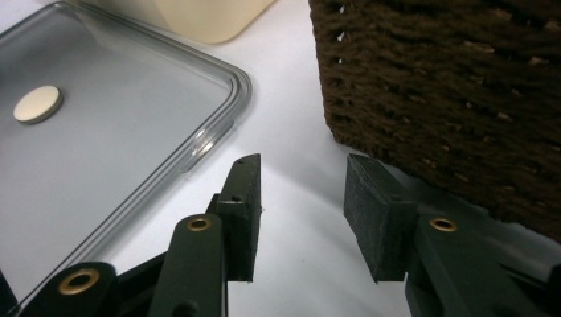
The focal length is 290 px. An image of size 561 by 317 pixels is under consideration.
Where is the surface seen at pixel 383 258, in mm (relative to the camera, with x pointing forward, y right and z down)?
(72, 26, 25)

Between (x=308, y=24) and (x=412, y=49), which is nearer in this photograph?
(x=412, y=49)

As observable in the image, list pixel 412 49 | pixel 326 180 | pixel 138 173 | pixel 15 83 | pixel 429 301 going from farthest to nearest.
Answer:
1. pixel 15 83
2. pixel 138 173
3. pixel 326 180
4. pixel 412 49
5. pixel 429 301

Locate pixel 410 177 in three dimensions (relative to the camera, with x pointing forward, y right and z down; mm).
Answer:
(135, 62, 9)

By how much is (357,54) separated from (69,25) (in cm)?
31.6

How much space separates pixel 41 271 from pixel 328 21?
0.177m

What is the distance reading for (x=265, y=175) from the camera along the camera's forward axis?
15.1 centimetres

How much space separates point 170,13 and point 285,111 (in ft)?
0.410

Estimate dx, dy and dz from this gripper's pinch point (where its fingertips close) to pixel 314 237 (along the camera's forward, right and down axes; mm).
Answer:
(16, 7, 29)

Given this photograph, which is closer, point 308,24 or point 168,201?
point 168,201

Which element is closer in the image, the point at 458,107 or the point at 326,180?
the point at 458,107

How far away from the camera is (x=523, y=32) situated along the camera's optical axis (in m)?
0.066

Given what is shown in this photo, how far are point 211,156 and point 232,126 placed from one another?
0.023 m

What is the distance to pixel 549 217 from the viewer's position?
0.330ft

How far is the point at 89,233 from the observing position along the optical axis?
0.150 meters

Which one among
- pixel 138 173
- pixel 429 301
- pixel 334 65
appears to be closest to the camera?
pixel 429 301

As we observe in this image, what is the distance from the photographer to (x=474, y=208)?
4.82 inches

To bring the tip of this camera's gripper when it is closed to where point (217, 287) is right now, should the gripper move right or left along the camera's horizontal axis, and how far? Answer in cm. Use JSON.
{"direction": "left", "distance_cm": 2.0}

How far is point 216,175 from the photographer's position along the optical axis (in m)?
0.156

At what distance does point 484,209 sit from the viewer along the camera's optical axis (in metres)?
0.120

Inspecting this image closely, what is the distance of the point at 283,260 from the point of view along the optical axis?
4.93 inches

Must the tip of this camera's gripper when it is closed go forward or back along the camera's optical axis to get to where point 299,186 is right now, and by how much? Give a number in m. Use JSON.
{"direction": "forward", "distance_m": 0.031}

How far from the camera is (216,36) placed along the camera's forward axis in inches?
8.47

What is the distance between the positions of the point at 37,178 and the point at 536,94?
0.245 m

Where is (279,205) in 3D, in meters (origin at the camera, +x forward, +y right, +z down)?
(0.140, 0.000, 0.023)

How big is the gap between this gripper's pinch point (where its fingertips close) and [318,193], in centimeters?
3.1

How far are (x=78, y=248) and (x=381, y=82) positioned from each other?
16.3cm
